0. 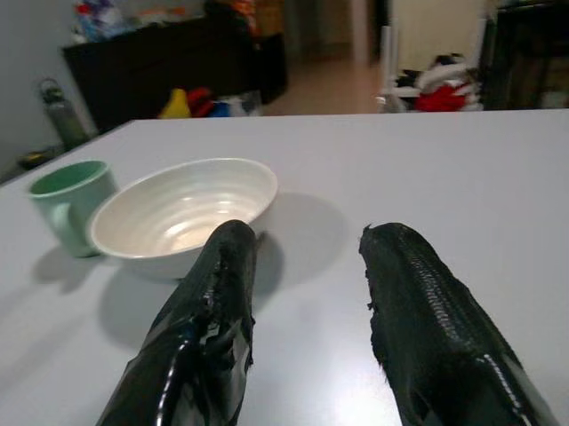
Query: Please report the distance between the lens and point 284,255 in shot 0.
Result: 30.4 centimeters
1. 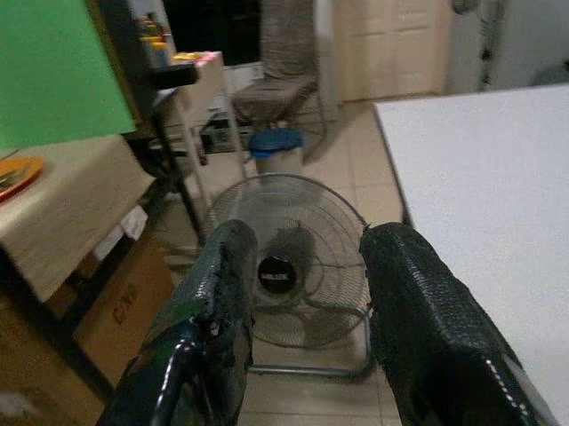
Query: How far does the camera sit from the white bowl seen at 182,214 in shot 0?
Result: 34.8 centimeters
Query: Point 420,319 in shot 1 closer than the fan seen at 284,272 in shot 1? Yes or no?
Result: Yes
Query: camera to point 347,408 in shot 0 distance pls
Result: 18.8 centimeters
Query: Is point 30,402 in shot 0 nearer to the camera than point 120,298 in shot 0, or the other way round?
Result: Point 30,402 in shot 0
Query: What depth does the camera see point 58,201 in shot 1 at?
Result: 53.5 centimeters
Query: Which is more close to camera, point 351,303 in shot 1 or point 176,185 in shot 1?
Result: Point 351,303 in shot 1
